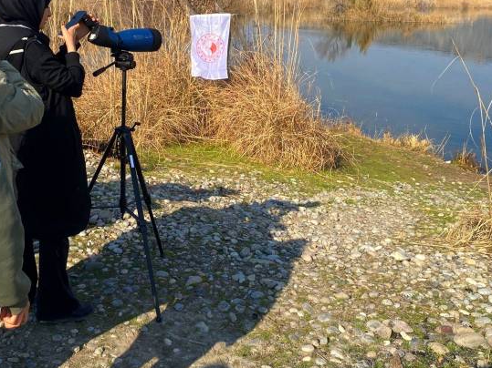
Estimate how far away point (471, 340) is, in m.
2.746
